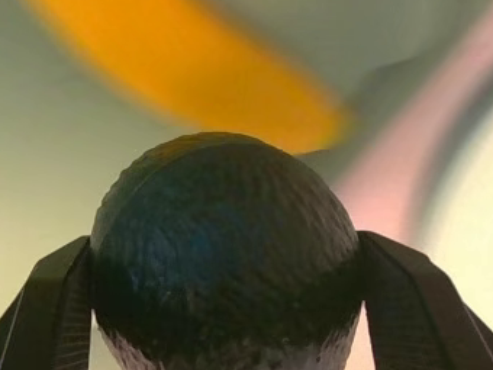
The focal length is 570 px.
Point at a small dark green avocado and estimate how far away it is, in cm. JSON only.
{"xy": [226, 292], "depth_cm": 9.9}
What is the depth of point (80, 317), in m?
0.107
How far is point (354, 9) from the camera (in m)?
0.210
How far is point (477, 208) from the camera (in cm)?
25.4
